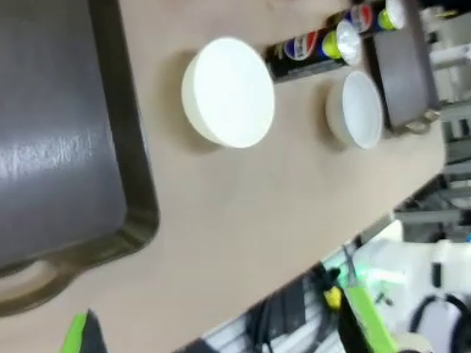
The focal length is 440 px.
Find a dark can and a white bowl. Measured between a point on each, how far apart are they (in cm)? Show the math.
Dark can: at (326, 49), depth ≈ 47.6 cm
White bowl: at (228, 86), depth ≈ 44.2 cm
Gap across the image ≈ 12.2 cm
Depth gap = 47.6 − 44.2 = 3.4 cm
Straight-line distance = √(gap across the image² + depth gap²) = √(12.2² + 3.4²) = 12.7 cm
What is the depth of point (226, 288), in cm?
47.0
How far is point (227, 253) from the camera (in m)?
0.48
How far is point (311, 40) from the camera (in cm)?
49.2
